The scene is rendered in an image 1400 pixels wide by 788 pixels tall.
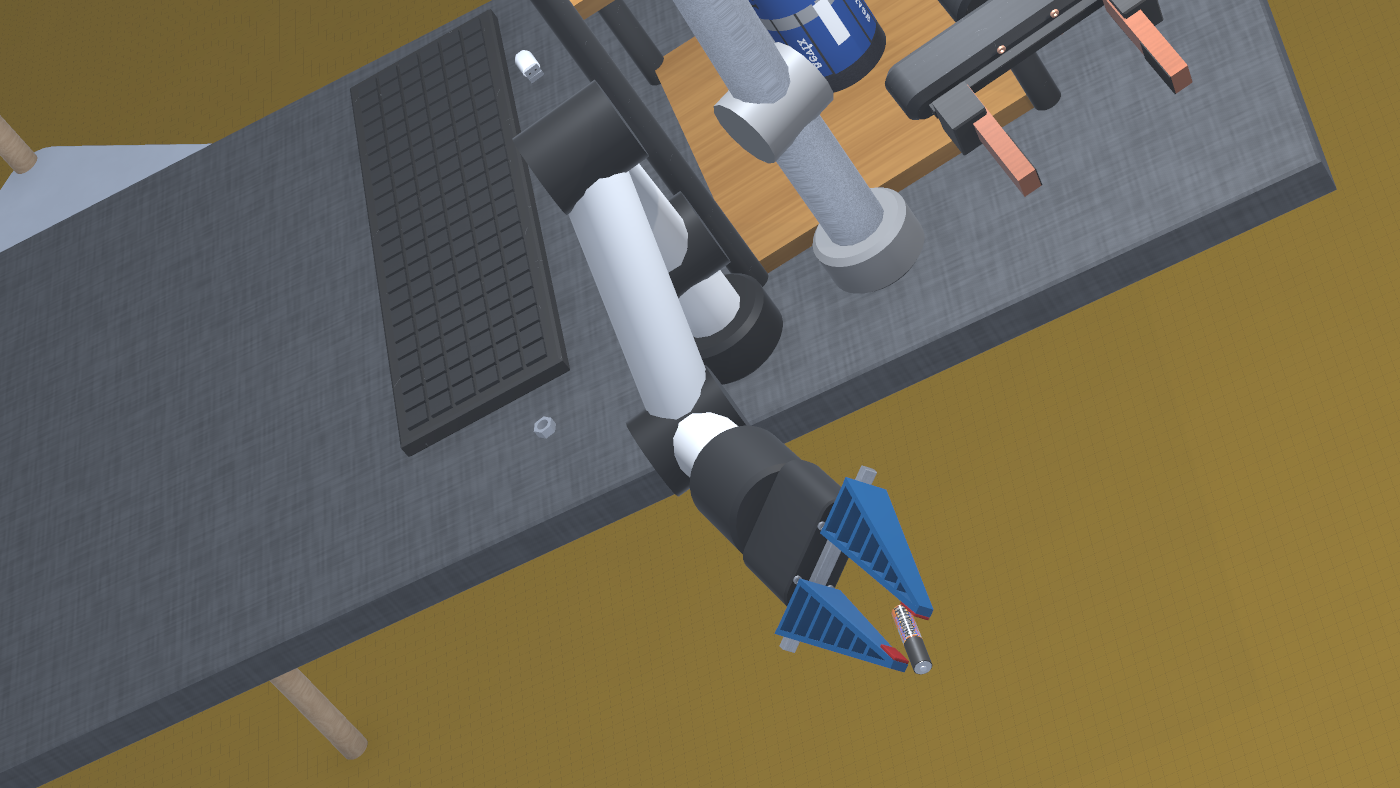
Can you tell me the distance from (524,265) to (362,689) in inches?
45.85

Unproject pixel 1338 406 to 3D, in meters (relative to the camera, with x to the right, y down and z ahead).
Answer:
(0.574, 0.011, 3.022)

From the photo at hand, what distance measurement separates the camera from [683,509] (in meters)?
3.371

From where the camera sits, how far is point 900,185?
2236 mm

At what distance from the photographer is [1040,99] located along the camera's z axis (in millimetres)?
2211

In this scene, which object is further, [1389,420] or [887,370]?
[1389,420]

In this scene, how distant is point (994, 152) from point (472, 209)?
75.7cm

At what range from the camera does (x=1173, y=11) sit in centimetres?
221.8

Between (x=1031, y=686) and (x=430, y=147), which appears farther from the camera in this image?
(x=1031, y=686)

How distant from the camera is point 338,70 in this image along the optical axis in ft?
13.868

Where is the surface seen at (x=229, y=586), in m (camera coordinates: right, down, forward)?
(-0.325, 0.133, 2.324)

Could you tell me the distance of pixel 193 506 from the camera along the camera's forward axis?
7.890 feet

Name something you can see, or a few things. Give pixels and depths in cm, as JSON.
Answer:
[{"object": "plug", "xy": [528, 65], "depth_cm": 253.8}, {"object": "nut", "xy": [544, 427], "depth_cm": 226.4}]

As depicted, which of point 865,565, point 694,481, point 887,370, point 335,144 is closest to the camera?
point 865,565

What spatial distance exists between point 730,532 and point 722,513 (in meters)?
0.013

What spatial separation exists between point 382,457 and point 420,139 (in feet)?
1.014

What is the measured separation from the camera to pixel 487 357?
7.601 ft

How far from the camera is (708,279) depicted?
2.161 meters
